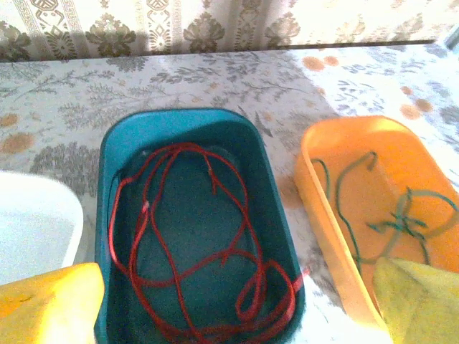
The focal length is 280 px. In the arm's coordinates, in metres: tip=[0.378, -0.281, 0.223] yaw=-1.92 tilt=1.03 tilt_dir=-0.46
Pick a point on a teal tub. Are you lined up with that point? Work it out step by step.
Teal tub: pixel (179, 115)
Going straight down, the gripper lands at: (199, 322)
Offset right in the image ≈ -0.036 m
Offset up in the image ≈ 0.199 m
Image right, in the arm's axes = (cos(yaw), sin(yaw)) = (cos(-1.92), sin(-1.92)) = (-0.342, -0.940)
Image up, in the arm's axes = (-sin(yaw), cos(yaw)) = (0.940, -0.342)
Move = offset right · image right + offset up · image up = -0.036 · (-0.342, -0.940) + 0.199 · (0.940, -0.342) = (0.199, -0.034) m
Goal = tip + move = (0.378, -0.281) + (0.199, -0.034) = (0.577, -0.315) m
Distance to move = √(0.199² + (-0.034)²) = 0.202 m
Lined up (within 0.02 m)? 0.202 ≥ 0.02, so no
